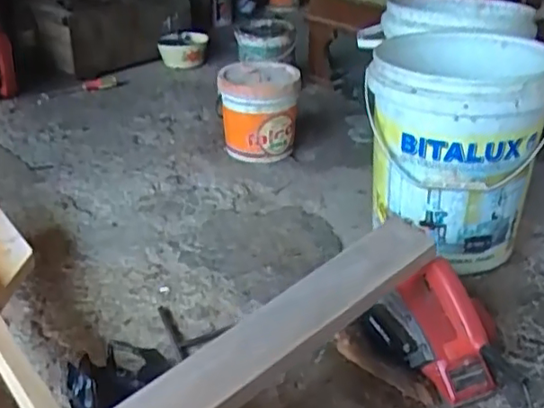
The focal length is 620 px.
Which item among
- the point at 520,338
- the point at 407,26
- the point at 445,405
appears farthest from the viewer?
the point at 407,26

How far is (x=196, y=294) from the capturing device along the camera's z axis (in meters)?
1.05

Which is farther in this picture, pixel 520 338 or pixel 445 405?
pixel 520 338

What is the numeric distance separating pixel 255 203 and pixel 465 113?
51.6 centimetres

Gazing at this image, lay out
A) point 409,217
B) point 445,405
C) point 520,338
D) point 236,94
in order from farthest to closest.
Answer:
point 236,94
point 409,217
point 520,338
point 445,405

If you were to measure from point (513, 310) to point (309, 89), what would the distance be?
1.06m

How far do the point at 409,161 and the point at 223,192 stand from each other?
0.47 metres

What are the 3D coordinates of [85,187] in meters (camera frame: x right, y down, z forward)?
(-0.411, -0.037, 1.354)

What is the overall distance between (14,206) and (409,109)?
82.0 centimetres

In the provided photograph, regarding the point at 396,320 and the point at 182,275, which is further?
the point at 182,275

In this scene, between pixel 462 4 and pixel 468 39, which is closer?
pixel 468 39

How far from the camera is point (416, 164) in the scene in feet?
3.40

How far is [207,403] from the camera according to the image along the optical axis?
675 mm

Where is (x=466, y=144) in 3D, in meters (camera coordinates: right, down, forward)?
(0.308, -0.095, 0.982)

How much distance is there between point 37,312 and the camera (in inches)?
40.59

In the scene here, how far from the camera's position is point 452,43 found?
3.797ft

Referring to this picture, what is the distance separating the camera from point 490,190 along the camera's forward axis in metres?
1.03

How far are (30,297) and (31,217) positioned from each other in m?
0.24

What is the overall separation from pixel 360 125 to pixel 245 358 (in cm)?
112.7

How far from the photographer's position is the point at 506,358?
94.7 centimetres

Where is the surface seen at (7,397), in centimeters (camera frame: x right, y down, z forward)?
(-36.9, 27.0, 85.3)

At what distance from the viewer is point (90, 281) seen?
1.09m

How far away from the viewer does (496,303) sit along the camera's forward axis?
3.486 feet
